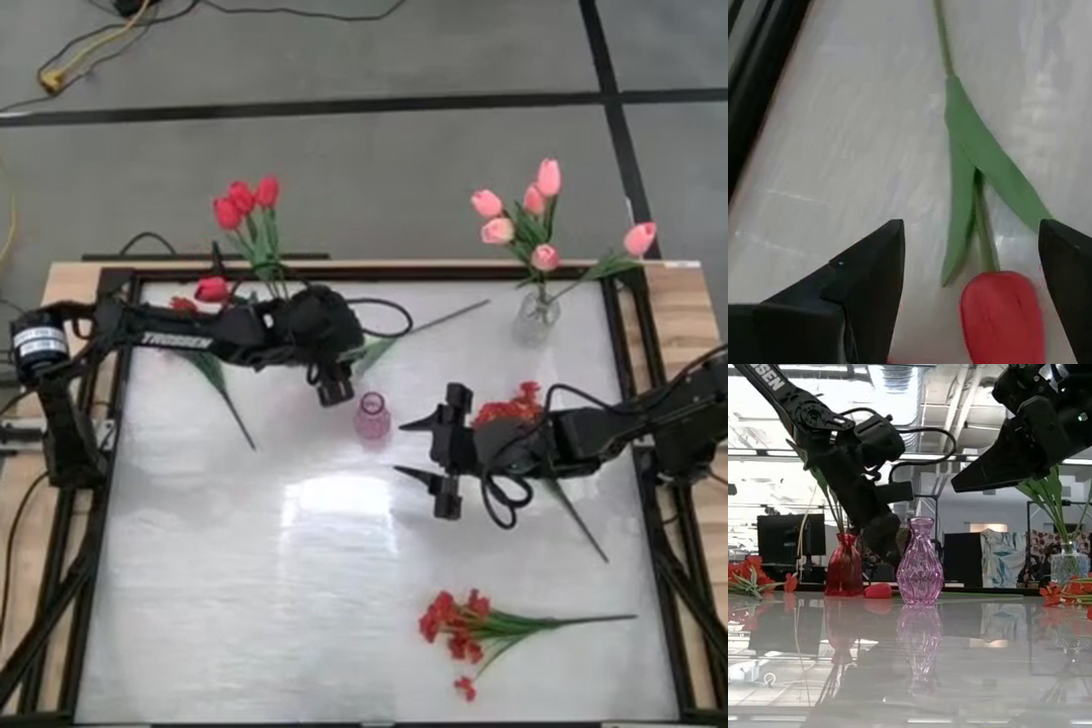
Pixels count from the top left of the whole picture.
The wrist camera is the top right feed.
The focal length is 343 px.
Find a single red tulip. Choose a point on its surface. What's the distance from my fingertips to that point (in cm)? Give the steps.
Where the fingertips would meet: at (972, 237), depth ≈ 11.0 cm
Single red tulip: at (1000, 311), depth ≈ 13.7 cm
Ahead = object depth − fingertip depth = 13.7 − 11.0 = 2.7 cm
Right of the fingertips ≈ 1.4 cm
Down from the fingertips ≈ 3.5 cm
Total distance = √(ahead² + right² + down²) = √(2.7² + 1.4² + 3.5²) = 4.6 cm
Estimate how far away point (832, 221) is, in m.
0.188
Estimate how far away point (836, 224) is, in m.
0.187
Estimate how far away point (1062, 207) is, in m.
0.156
